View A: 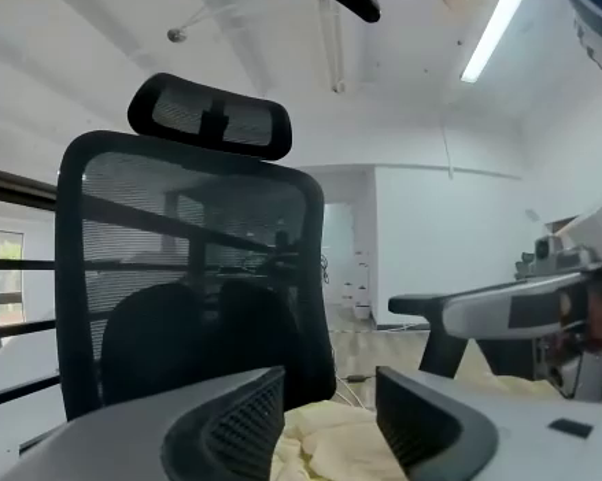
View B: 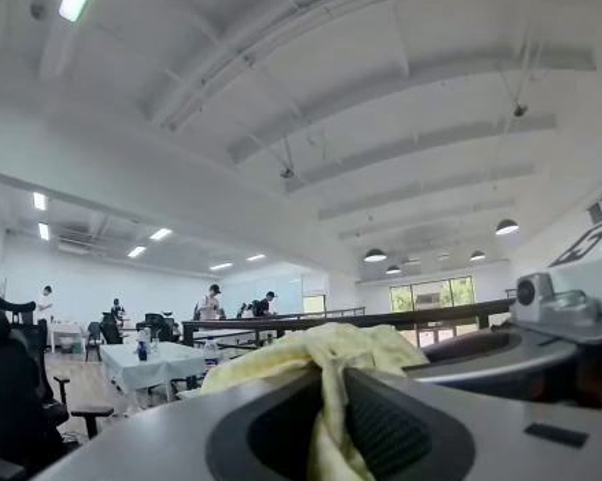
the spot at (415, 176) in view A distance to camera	2.4 metres.
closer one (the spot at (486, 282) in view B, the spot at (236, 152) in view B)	The spot at (236, 152) in view B.
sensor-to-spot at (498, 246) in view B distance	4.4 metres.
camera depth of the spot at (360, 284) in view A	3.4 metres.
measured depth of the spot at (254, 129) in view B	2.9 metres.
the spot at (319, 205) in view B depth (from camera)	5.3 metres.
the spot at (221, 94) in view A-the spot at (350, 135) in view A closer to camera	The spot at (221, 94) in view A.
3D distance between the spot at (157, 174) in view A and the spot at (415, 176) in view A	2.7 metres.
